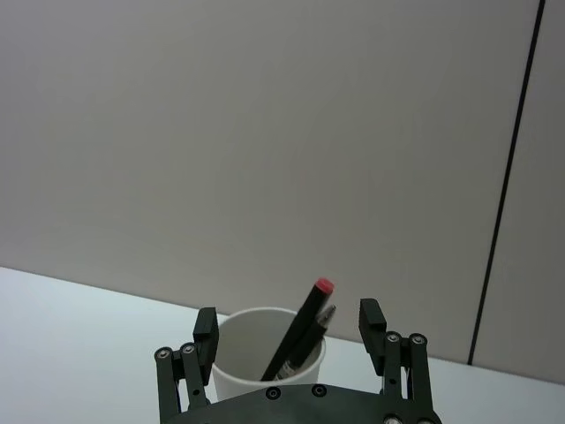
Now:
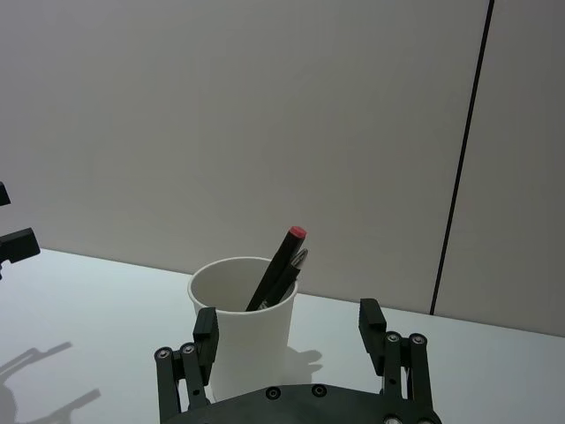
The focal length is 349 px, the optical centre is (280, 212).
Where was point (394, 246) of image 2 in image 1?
[427, 290]
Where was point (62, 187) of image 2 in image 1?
[81, 222]
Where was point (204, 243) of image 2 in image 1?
[224, 281]
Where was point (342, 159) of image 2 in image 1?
[369, 197]
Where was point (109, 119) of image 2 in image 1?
[128, 155]
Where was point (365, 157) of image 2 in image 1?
[394, 195]
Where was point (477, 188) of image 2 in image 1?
[520, 229]
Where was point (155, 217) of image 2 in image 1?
[174, 254]
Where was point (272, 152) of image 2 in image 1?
[295, 189]
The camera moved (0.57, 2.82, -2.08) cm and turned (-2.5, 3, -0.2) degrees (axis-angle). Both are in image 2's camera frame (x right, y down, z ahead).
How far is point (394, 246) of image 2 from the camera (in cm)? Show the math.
In image 1: (427, 290)
Lens distortion: small
Corrected for the turn = (427, 290) rotated by (2.5, -3, 0.2) degrees = (405, 273)
Disparity in y = 273 − 246 = 27 px
Pixels from centre = 273 − 212 = 61 px
Depth = (focal length × move down − pixels from centre × move ahead) ÷ disparity = (349 × 2.82 − 61 × (-2.08)) ÷ 27 = (984.18 − (-126.88)) ÷ 27 = 1111.06 ÷ 27 = 41.2 cm
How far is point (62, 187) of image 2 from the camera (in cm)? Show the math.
In image 1: (81, 222)
Lens distortion: small
Corrected for the turn = (81, 222) rotated by (2.5, -3, 0.2) degrees = (56, 206)
Disparity in y = 206 − 187 = 19 px
Pixels from centre = 206 − 212 = -6 px
Depth = (focal length × move down − pixels from centre × move ahead) ÷ disparity = (349 × 2.82 − (-6) × (-2.08)) ÷ 19 = (984.18 − 12.48) ÷ 19 = 971.7 ÷ 19 = 51.1 cm
